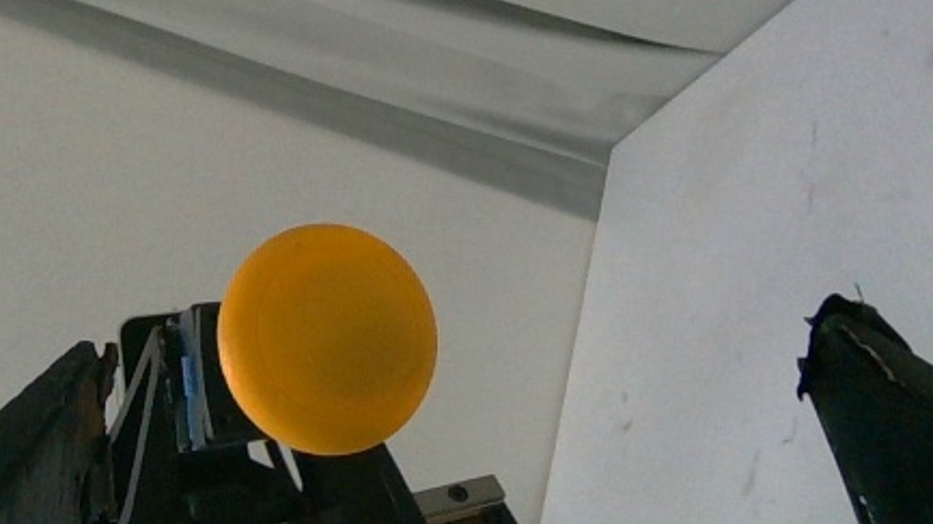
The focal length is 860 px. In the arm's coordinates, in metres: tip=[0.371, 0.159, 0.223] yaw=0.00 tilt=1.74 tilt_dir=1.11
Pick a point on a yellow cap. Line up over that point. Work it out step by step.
Yellow cap: pixel (324, 324)
Going straight down, the gripper lands: right of the image
Error right in the image ≈ -0.011 m
Error up in the image ≈ 0.039 m
Image right, in the arm's axes = (cos(yaw), sin(yaw)) = (cos(0.00), sin(0.00)) = (1.000, 0.000)
Image up, in the arm's axes = (-sin(yaw), cos(yaw)) = (0.000, 1.000)
Move = error right × image right + error up × image up = -0.011 × (1.000, 0.000) + 0.039 × (0.000, 1.000) = (-0.011, 0.039) m
New position = tip + move = (0.371, 0.159) + (-0.011, 0.039) = (0.360, 0.198) m
Distance to move = √((-0.011)² + 0.039²) = 0.041 m
Already lined up (within 0.02 m)? 0.041 ≥ 0.02, so no
